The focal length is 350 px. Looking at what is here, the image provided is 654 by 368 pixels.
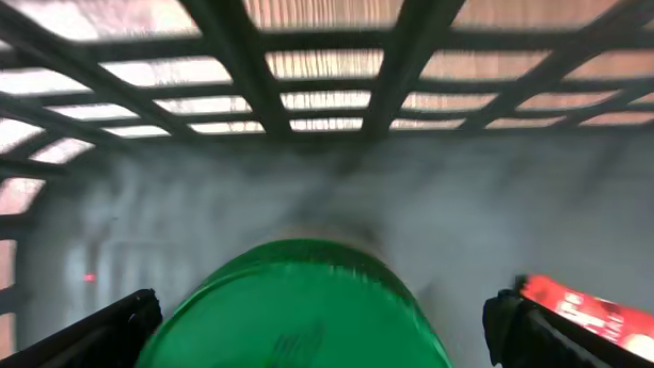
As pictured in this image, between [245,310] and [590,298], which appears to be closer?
[245,310]

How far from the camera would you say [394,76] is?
8.4 centimetres

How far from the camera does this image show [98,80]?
82 millimetres

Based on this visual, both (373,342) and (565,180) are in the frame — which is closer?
(373,342)

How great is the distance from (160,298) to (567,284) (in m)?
0.18

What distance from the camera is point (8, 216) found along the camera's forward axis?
126 mm

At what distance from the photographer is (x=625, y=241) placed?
0.15 m

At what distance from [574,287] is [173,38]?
17.4 cm

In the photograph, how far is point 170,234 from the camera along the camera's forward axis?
0.493 ft

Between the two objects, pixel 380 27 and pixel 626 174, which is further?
pixel 626 174

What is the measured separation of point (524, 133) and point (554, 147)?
19 mm

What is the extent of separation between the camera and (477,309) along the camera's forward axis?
0.15 m

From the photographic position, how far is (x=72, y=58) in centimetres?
7.1

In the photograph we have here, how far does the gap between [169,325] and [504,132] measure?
0.13m

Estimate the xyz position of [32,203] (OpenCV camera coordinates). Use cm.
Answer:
(-11.3, 0.7, 13.3)

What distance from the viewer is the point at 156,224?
15.0 centimetres

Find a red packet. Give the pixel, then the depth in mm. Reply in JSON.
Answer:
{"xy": [594, 312], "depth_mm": 137}

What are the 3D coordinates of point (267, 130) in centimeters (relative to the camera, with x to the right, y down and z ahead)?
(-2.2, -2.0, 12.9)
